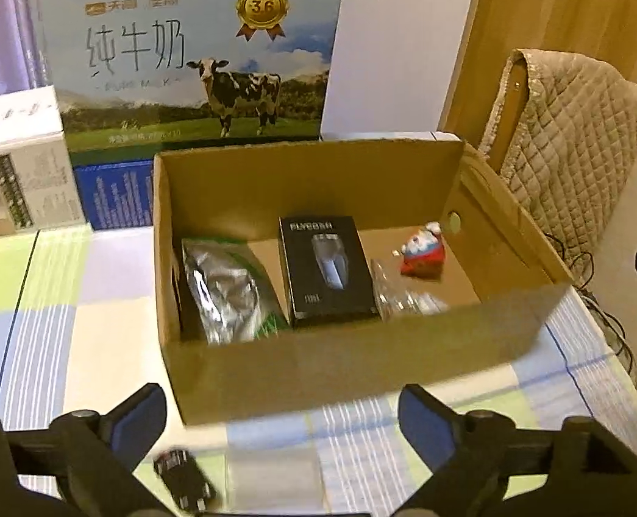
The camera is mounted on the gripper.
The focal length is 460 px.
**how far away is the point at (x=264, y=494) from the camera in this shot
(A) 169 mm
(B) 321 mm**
B

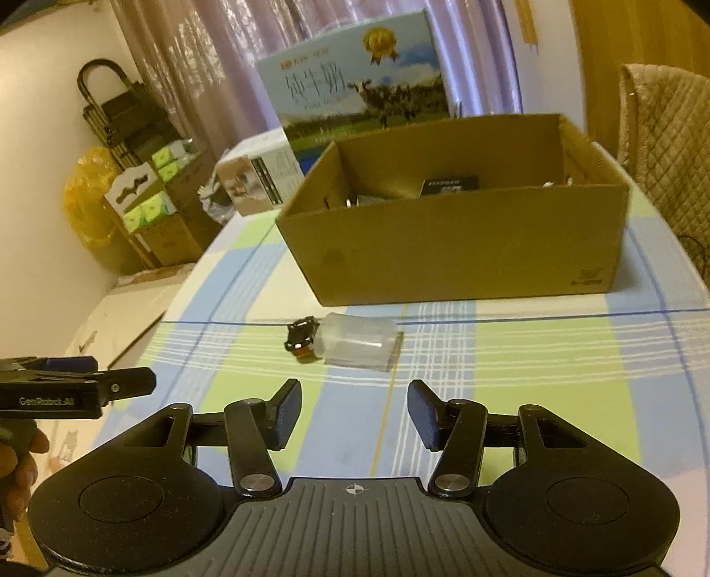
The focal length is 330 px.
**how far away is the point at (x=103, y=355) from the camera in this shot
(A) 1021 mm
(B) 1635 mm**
A

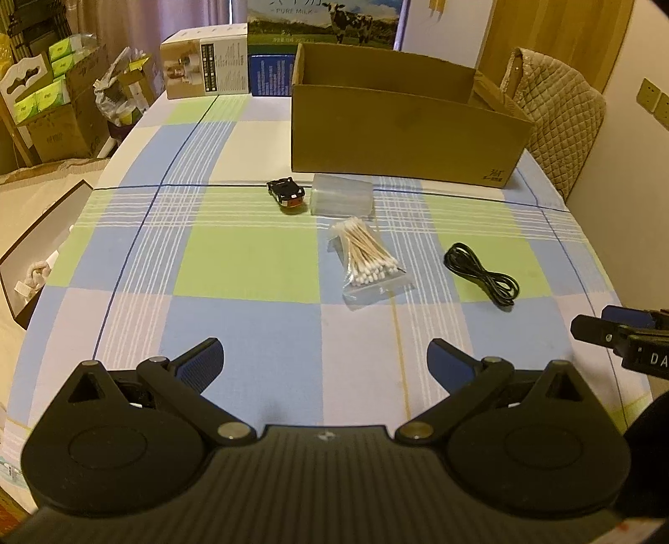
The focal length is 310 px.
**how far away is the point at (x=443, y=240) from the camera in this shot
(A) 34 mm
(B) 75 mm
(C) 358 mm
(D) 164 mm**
C

